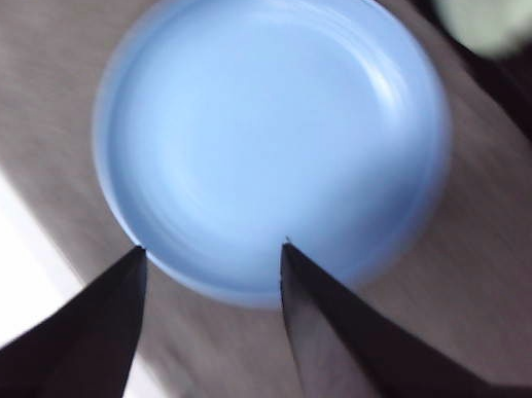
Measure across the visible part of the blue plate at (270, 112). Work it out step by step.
True size ≈ 20.4 cm
Opposite edges: (100, 180), (439, 85)
Size in the image = √((439 − 100)² + (180 − 85)²) = 352 px
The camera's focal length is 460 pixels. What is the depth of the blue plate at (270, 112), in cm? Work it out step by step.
Depth = focal length × true size ÷ size in the image = 460 × 20.4 ÷ 352 = 26.7 cm
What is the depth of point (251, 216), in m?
0.285
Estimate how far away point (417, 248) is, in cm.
28.7
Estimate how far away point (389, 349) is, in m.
0.073
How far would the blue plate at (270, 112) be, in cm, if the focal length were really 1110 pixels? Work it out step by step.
Depth = focal length × true size ÷ size in the image = 1110 × 20.4 ÷ 352 = 64.3 cm
